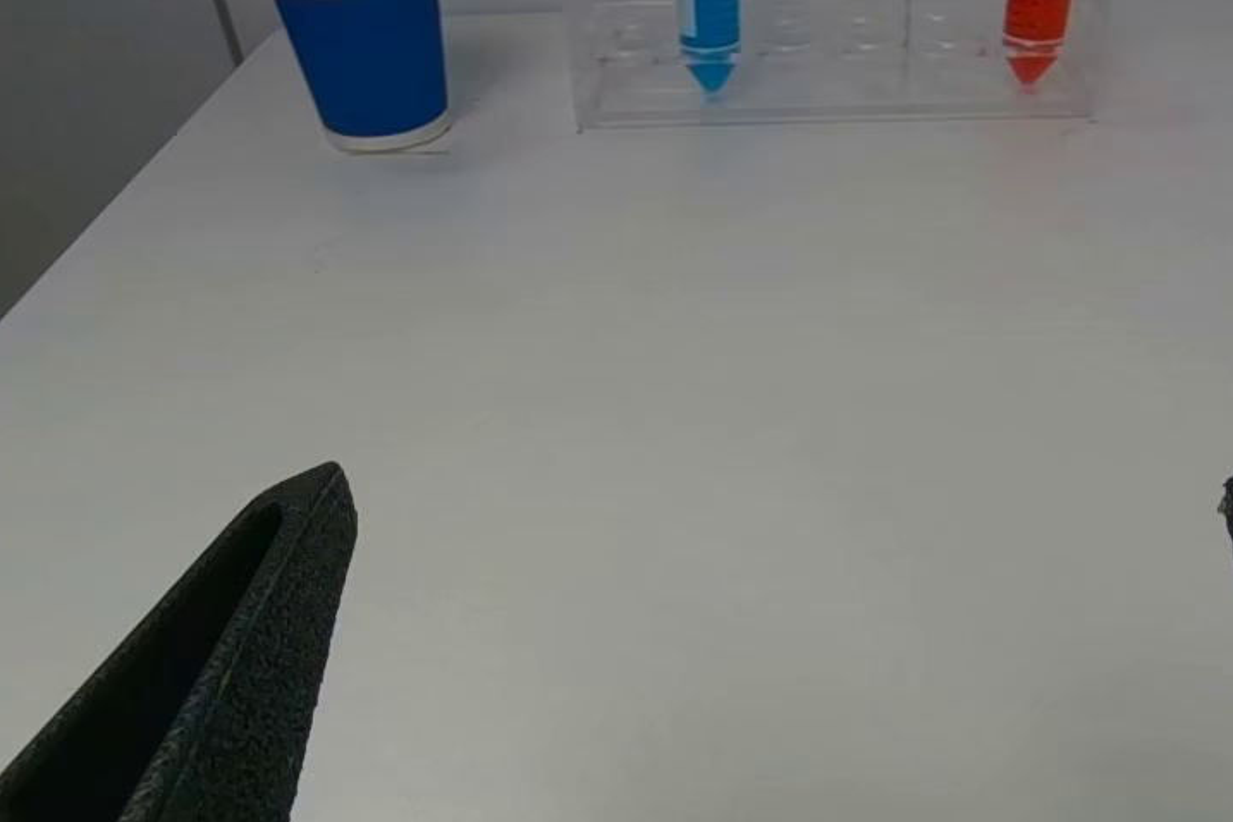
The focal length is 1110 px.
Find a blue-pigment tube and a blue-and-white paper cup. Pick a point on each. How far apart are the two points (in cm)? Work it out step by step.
Blue-pigment tube: at (716, 67), depth: about 50.5 cm
Blue-and-white paper cup: at (372, 30), depth: about 46.3 cm
Difference across the image: about 14.4 cm
Depth difference = 50.5 - 46.3 = 4.2 cm
Distance = sqrt(difference across the image^2 + depth difference^2) = sqrt(14.4^2 + 4.2^2) = 15.0 cm
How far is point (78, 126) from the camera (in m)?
0.763
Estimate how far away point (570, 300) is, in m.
0.401
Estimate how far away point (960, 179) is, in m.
0.458
